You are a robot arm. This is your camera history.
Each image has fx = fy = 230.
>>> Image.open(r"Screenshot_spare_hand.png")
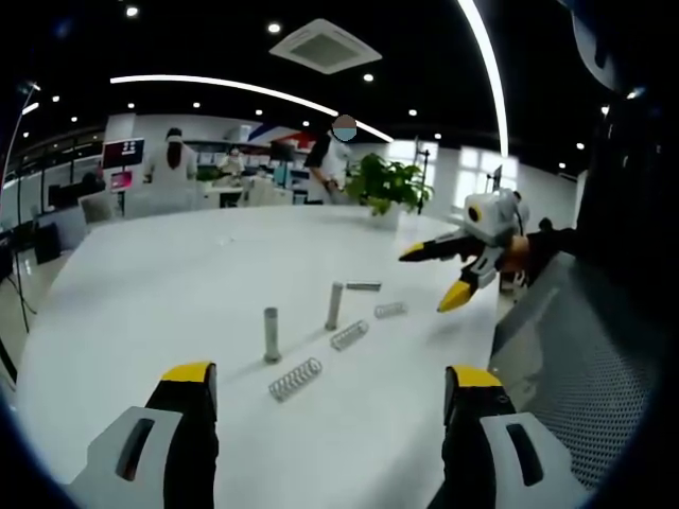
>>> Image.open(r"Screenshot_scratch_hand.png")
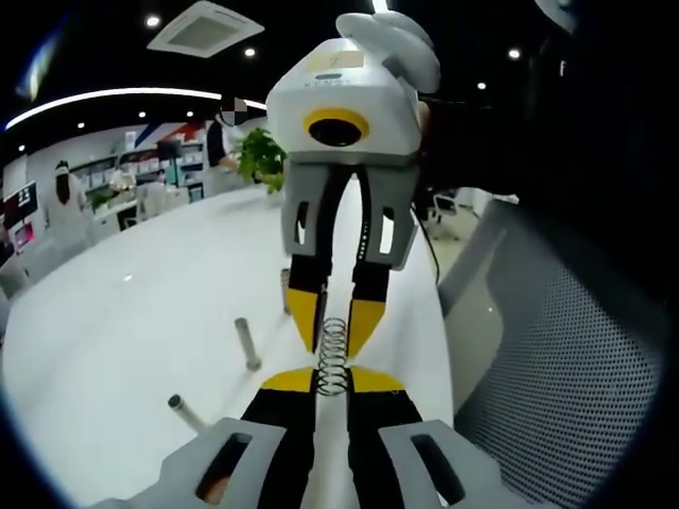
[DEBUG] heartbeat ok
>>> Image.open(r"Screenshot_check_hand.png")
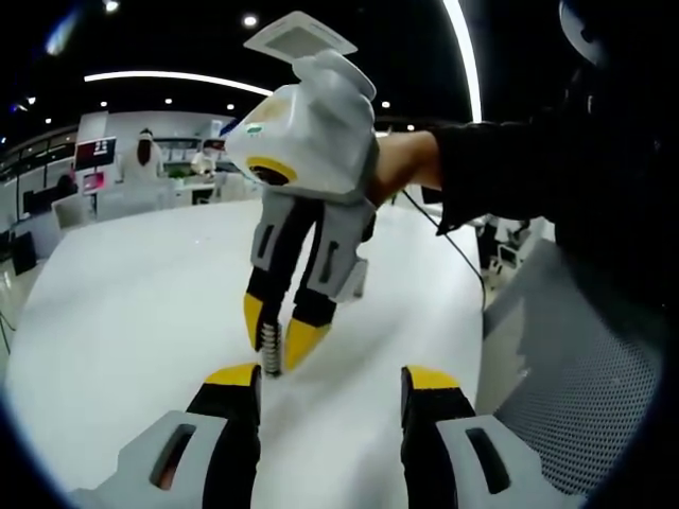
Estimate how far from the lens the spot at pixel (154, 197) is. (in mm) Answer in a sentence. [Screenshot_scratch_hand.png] The image puts the spot at pixel (154, 197) at a depth of 1884 mm.
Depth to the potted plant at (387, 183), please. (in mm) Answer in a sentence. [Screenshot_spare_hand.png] In camera coordinates, the potted plant at (387, 183) has a depth of 891 mm.
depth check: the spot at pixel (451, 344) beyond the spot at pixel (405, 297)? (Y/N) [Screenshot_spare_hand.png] N.
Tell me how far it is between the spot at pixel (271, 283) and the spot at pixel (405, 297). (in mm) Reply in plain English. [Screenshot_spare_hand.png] Straight-line distance, the spot at pixel (271, 283) to the spot at pixel (405, 297): 224 mm.
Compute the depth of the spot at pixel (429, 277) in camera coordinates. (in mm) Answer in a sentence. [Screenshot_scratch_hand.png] The scene depth at the spot at pixel (429, 277) is 357 mm.
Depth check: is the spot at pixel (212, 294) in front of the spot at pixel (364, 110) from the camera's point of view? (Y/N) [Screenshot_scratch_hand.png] N.
